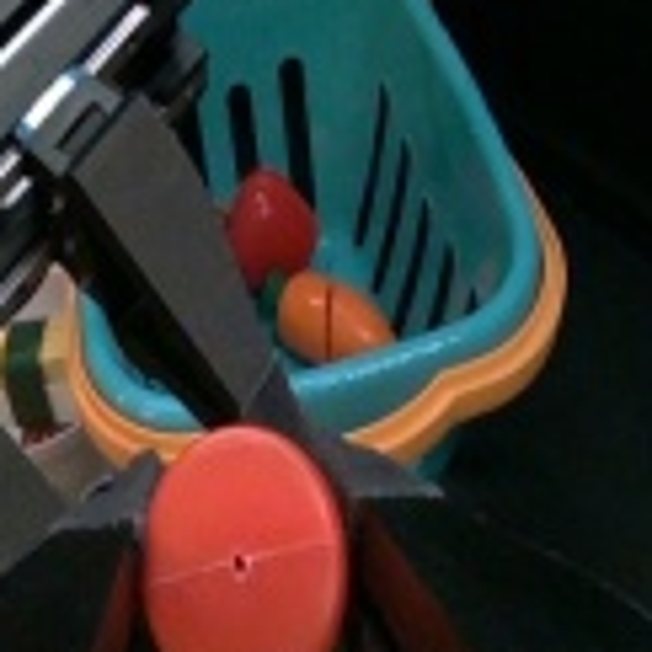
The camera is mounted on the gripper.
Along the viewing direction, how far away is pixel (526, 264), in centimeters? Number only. 32.0
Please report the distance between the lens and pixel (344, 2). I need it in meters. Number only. 0.479
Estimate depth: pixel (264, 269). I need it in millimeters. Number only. 475
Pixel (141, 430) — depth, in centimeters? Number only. 29.4
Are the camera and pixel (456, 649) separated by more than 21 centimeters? No
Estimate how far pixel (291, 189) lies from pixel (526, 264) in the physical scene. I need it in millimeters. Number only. 194
